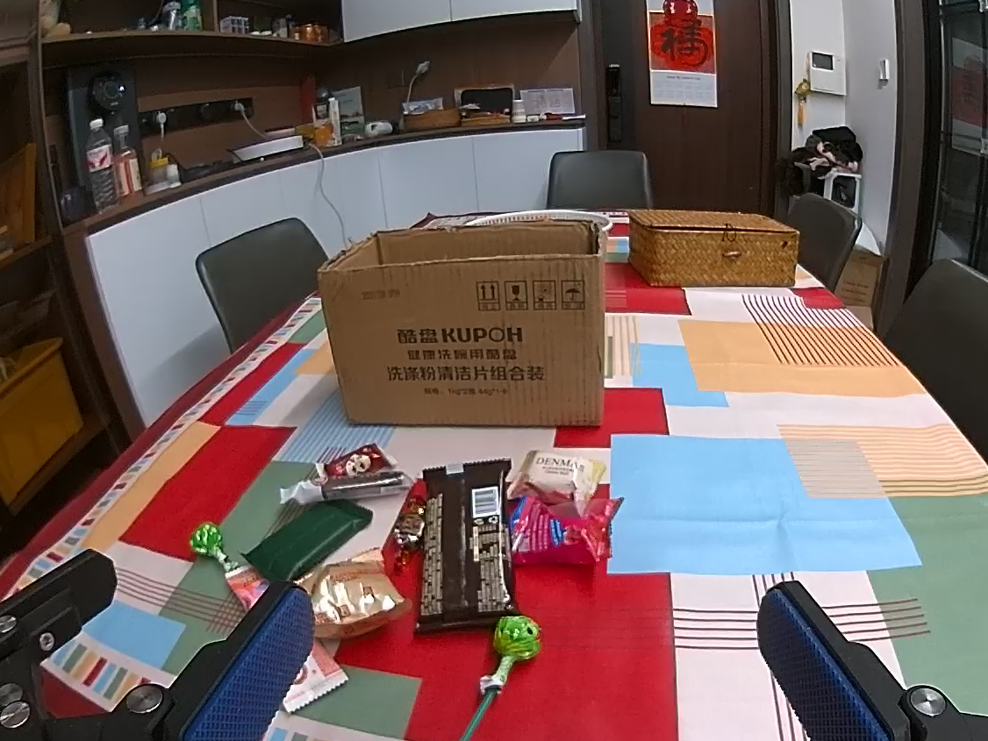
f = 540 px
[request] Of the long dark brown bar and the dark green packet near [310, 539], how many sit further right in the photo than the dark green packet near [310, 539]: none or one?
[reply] one
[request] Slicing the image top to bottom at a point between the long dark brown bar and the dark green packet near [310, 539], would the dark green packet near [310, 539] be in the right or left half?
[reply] left
